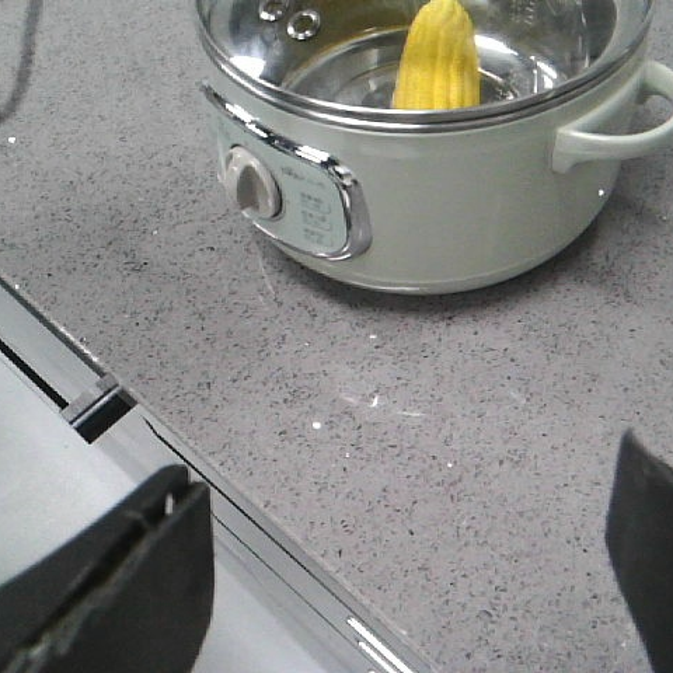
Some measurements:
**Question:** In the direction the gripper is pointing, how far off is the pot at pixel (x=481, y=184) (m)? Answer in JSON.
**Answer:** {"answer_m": 0.226}

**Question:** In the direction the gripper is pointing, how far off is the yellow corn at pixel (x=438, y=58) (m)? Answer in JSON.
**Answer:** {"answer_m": 0.326}

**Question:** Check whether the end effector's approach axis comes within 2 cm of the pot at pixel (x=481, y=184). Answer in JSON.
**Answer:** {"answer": false}

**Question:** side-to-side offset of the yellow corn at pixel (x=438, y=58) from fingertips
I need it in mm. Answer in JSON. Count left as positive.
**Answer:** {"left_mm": -21}

